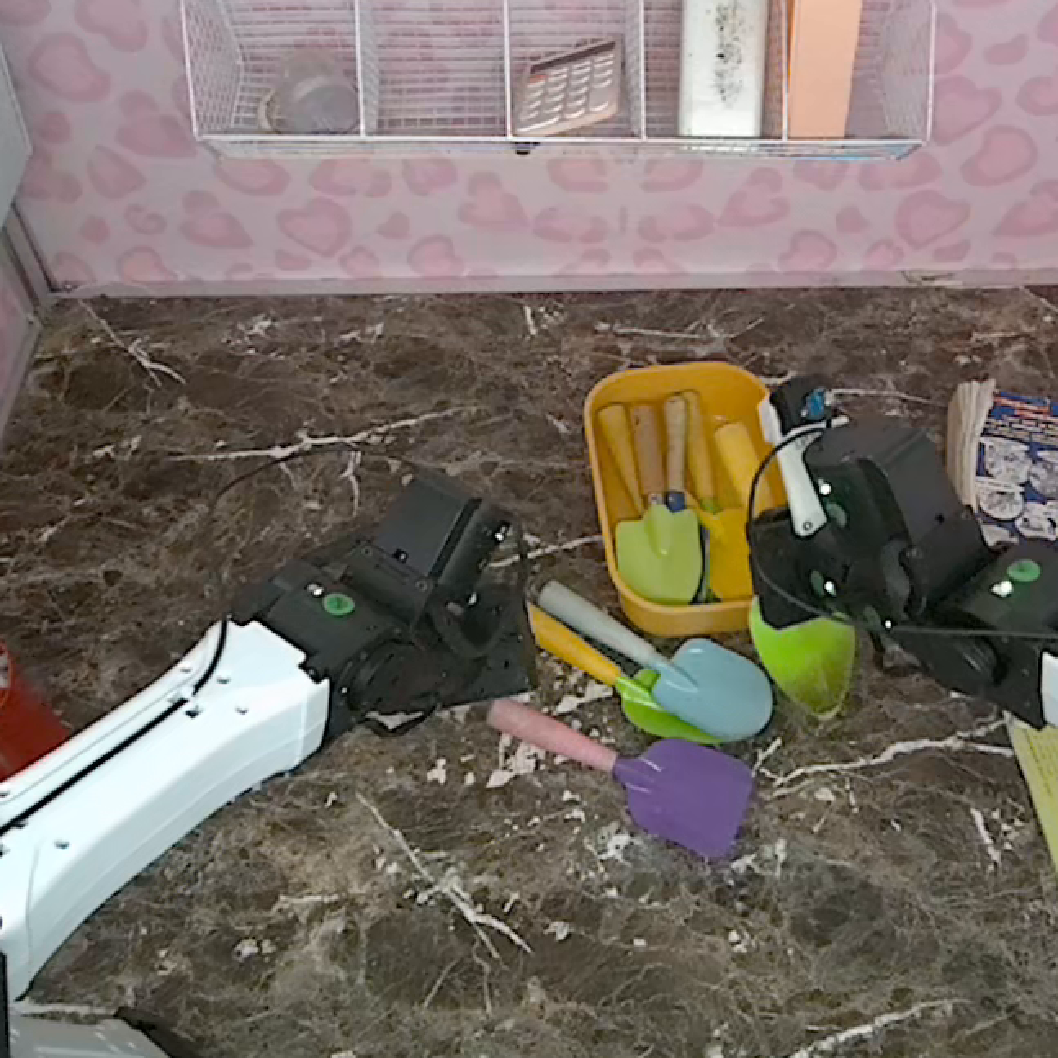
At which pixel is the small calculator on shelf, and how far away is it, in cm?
(579, 85), 95.5 cm
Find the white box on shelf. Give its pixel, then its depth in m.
(725, 0), 0.937 m
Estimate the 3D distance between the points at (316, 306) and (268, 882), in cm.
56.9
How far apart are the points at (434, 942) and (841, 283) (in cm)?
73.7
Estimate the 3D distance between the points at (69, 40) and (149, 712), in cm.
74.1
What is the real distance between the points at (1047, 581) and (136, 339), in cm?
89.7
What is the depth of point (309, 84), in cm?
95.0
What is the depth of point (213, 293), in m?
1.246
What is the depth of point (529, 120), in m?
0.934
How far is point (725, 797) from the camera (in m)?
0.887
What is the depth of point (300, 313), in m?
1.218
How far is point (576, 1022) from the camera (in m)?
0.804
